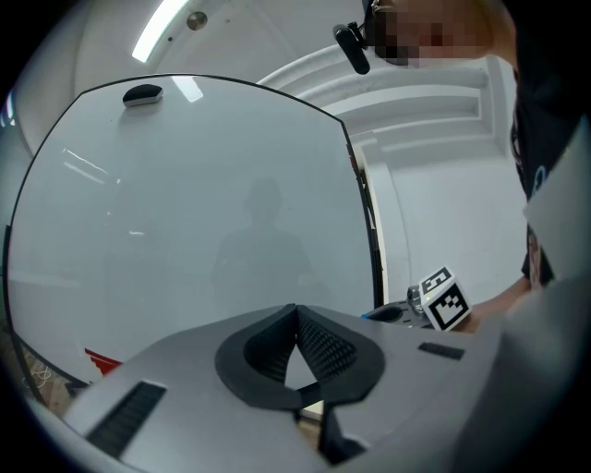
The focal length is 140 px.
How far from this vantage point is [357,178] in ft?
1.437

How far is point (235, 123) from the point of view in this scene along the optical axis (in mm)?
278

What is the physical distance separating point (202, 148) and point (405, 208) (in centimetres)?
85.1

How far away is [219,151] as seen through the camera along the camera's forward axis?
0.250 m

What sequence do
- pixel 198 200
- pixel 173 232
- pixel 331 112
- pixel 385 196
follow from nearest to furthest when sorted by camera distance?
pixel 173 232 < pixel 198 200 < pixel 385 196 < pixel 331 112

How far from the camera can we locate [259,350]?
0.199ft

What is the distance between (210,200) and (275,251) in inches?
6.17

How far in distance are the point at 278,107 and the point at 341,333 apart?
1.820ft

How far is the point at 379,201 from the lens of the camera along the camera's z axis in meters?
0.643

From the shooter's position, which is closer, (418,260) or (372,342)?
(372,342)

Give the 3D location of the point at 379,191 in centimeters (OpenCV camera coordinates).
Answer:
(44.8, -23.2, 64.7)

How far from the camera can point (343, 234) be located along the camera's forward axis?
35.2 centimetres

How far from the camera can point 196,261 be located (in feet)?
0.657

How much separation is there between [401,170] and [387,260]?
0.518 metres

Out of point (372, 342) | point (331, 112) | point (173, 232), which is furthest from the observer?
point (331, 112)

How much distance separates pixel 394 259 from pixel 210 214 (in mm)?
724

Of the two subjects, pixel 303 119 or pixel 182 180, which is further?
pixel 303 119

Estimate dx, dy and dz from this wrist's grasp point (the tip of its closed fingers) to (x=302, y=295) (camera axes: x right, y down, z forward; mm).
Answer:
(8, 68, 161)

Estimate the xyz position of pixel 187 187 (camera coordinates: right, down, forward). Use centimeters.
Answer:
(-19.6, -8.8, 21.2)

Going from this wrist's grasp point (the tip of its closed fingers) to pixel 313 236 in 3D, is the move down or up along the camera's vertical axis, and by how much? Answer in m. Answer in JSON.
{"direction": "up", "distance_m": 0.053}

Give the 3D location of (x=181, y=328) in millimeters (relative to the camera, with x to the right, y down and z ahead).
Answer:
(-185, 152, 165)

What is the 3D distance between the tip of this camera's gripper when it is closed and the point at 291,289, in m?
0.163

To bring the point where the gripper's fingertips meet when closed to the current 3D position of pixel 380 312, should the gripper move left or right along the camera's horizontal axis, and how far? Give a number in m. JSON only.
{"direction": "right", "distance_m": 0.165}

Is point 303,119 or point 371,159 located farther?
point 371,159

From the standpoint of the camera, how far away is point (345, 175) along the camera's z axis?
41.5cm

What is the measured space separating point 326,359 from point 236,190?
281 mm

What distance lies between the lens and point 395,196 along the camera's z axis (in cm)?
60.6
